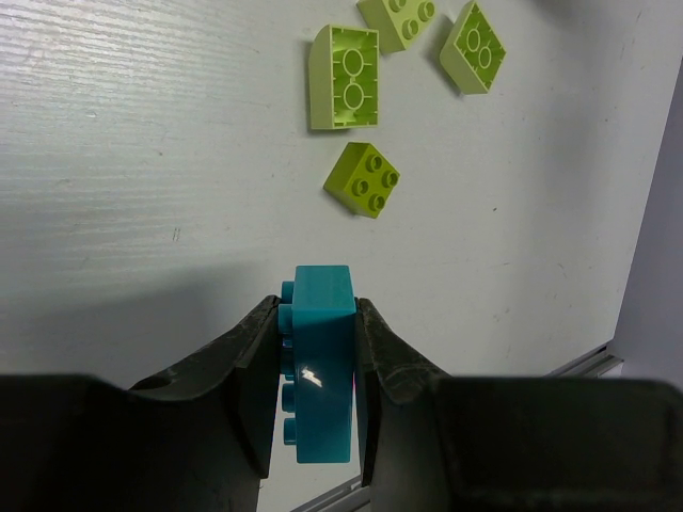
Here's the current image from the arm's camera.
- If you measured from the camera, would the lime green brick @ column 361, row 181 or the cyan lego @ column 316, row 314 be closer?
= cyan lego
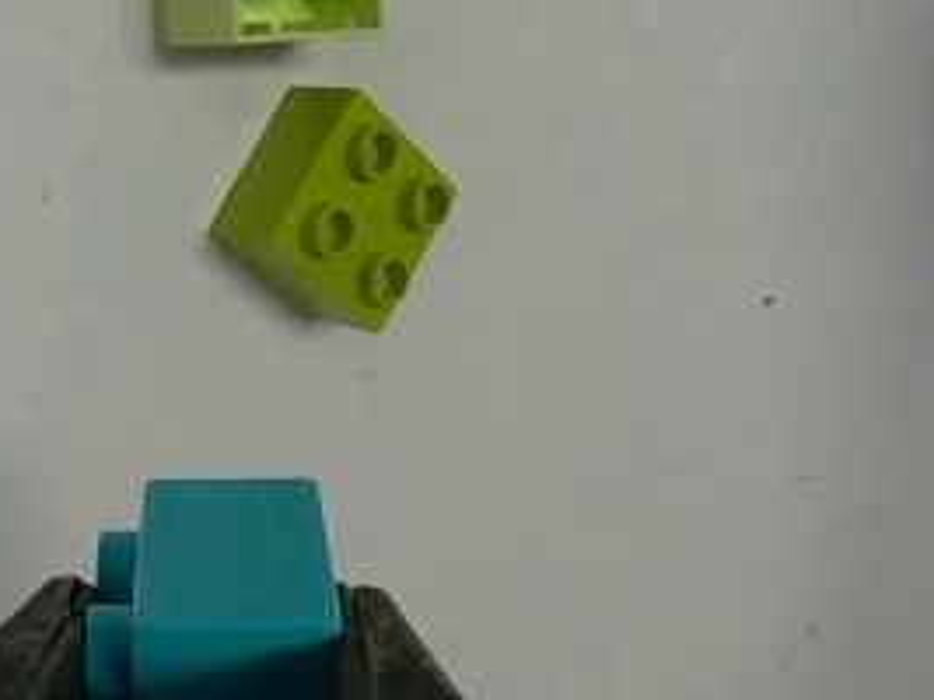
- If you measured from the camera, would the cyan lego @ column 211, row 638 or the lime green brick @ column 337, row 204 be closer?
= cyan lego
